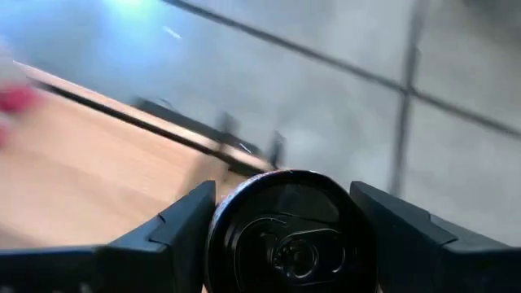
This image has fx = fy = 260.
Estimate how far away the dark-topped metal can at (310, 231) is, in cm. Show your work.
Physical span: about 5.3 cm
Edges: (209, 231), (372, 231)
Apparent span = 372 - 209 = 163 px
Distance from the camera = focal length * physical span / apparent span = 260 * 5.3 / 163 = 8.5 cm
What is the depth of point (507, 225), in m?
1.45
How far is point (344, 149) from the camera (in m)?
1.51
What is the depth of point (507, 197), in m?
1.53
